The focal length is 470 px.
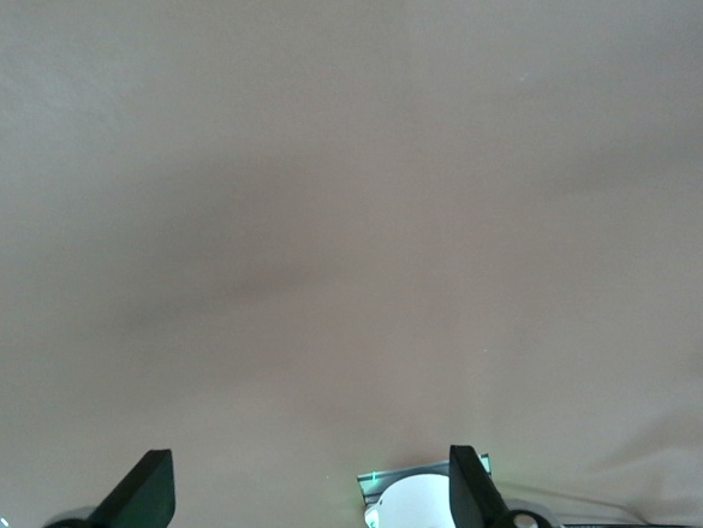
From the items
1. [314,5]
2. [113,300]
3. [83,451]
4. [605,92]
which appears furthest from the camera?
[83,451]

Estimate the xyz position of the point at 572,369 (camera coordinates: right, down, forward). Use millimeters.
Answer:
(286, 137, 600)

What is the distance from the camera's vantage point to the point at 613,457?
66.7 cm

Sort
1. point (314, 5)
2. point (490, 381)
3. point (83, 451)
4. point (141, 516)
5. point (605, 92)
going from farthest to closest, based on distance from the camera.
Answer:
point (83, 451) → point (490, 381) → point (605, 92) → point (314, 5) → point (141, 516)

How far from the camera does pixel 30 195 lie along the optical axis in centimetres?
49.6

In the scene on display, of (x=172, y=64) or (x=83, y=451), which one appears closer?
(x=172, y=64)

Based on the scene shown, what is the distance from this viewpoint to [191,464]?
2.200 ft

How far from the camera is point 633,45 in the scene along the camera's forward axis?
0.439 m

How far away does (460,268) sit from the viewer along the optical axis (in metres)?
0.536

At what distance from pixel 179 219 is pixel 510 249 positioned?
36.9cm

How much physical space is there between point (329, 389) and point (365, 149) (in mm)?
314

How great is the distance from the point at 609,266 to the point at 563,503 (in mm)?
408

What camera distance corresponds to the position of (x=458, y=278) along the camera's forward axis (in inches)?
21.33

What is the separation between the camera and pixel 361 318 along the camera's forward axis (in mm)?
564

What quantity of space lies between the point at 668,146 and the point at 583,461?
17.75 inches

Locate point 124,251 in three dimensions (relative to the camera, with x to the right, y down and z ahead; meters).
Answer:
(-0.259, -0.014, 0.525)

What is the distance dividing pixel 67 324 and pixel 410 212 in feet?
1.441

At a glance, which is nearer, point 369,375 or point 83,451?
point 369,375

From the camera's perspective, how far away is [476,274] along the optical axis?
1.770 ft

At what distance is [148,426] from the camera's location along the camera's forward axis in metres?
0.638

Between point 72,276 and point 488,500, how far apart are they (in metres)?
0.559

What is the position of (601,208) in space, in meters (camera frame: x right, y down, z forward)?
(0.270, -0.059, 0.506)

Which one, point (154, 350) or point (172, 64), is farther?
point (154, 350)
